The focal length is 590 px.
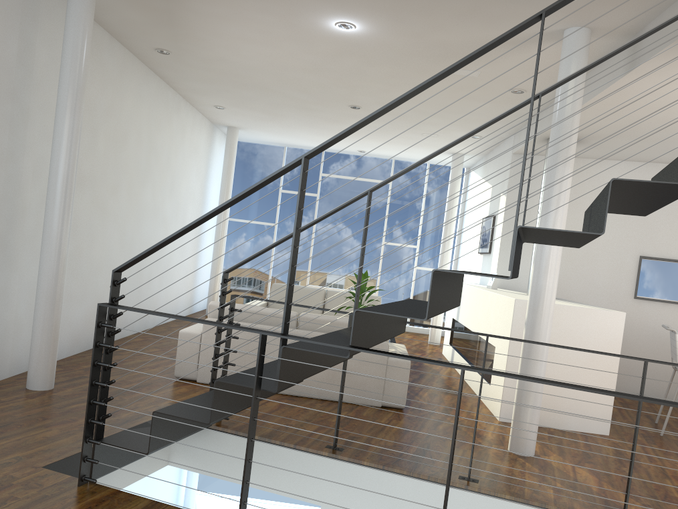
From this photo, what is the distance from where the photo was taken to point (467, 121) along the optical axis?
572 cm

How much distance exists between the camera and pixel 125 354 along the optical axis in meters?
4.66

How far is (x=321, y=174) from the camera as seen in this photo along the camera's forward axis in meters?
8.48

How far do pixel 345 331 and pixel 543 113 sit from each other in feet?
10.7

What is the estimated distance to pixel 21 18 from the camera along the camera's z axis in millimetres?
3358

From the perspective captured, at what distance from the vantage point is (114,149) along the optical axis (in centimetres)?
473

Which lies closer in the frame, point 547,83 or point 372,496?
point 372,496

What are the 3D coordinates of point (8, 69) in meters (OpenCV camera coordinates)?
(-1.82, -1.01, 3.29)

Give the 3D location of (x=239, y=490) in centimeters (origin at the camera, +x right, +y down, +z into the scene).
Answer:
(-143, 338, 841)

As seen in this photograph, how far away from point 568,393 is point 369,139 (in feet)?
13.6

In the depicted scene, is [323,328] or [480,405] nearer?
[323,328]

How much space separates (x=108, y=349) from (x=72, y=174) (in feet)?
5.09

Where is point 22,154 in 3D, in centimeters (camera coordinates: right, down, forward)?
(-186, -59, 351)

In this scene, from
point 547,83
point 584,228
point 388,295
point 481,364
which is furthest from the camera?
point 388,295

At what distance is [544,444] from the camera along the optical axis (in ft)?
11.8

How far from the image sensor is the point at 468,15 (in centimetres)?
333

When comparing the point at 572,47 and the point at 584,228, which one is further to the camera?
the point at 572,47

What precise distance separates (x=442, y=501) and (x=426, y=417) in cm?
112

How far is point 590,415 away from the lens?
4.00 m

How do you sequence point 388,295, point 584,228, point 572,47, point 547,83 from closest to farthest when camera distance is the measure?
point 584,228, point 572,47, point 547,83, point 388,295

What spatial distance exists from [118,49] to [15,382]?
8.50 feet

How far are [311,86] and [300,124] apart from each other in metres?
1.68

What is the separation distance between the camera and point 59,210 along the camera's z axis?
135 inches
